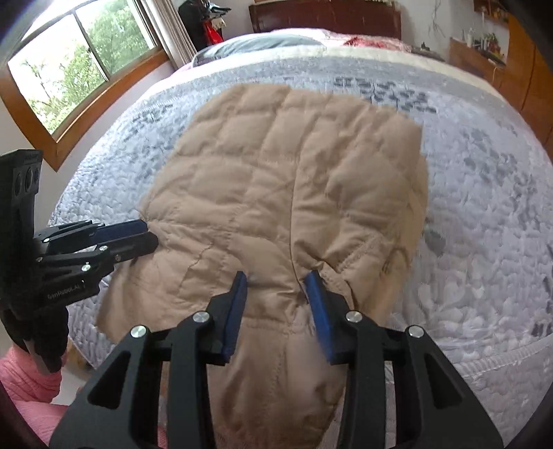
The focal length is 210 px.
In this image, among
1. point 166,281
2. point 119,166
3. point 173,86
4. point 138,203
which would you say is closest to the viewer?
point 166,281

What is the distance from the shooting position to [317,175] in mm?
128

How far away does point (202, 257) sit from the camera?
0.409ft

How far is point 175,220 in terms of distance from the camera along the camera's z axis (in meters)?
0.143

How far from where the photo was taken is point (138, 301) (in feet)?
0.414

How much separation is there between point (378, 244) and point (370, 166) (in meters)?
0.048

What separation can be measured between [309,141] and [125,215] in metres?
0.303

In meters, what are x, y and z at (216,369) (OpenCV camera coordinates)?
(-0.033, 0.077, 0.093)

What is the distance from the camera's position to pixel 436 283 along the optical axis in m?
0.151

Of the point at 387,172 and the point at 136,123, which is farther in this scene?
the point at 136,123

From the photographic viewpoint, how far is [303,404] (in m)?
0.078

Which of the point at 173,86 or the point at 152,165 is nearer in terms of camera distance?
the point at 152,165

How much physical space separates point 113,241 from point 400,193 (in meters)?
0.201

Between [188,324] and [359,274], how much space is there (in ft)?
0.287

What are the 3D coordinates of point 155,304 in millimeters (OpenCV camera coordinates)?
(-83, 53, 121)

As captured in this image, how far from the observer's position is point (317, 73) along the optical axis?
373 mm

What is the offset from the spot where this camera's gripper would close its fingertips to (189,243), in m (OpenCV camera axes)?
(-0.059, -0.026, 0.002)

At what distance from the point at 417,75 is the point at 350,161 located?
1.584 feet

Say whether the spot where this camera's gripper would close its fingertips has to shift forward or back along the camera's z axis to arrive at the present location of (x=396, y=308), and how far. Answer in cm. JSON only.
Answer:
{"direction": "forward", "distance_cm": 2.3}

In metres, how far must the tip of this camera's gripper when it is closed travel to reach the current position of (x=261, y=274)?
0.020

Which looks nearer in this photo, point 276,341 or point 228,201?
point 276,341

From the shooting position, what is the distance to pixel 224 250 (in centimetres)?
12.4

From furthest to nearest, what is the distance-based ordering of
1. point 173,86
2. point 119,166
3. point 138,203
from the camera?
point 173,86, point 119,166, point 138,203

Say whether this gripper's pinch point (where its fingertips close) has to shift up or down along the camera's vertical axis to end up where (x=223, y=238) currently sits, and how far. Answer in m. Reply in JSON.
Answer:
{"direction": "up", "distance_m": 0.029}

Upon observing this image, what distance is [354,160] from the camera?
0.405 feet

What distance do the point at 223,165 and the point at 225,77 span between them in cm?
49.6

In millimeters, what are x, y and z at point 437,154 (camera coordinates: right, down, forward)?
(215, -96, 213)
